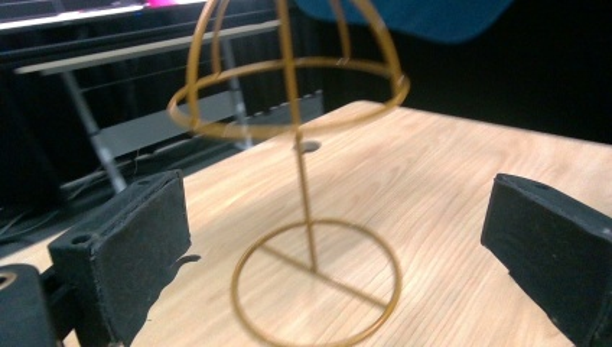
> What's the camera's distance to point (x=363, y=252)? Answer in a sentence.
The camera is separated from point (x=363, y=252) by 319 millimetres.
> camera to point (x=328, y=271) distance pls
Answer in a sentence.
The distance between the lens and point (x=328, y=271) is 302 millimetres.
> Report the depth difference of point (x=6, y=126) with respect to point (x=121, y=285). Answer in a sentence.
The camera's distance to point (x=6, y=126) is greater than its distance to point (x=121, y=285) by 1145 millimetres.
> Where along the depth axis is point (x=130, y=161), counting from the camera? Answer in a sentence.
By my estimate, point (x=130, y=161) is 1976 millimetres from the camera.
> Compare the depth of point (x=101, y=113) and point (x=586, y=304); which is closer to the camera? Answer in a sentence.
In this photo, of point (x=101, y=113) and point (x=586, y=304), the one closer to the camera is point (x=586, y=304).
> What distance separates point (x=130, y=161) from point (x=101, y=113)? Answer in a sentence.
In the real scene, point (x=130, y=161) and point (x=101, y=113) are separated by 416 millimetres, point to point.
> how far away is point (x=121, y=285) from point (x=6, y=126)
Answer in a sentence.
The Euclidean distance from point (x=6, y=126) to point (x=121, y=285) measures 1619 millimetres.
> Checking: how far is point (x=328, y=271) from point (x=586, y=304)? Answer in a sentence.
The real-world distance between point (x=328, y=271) and point (x=586, y=304) is approximately 250 millimetres.
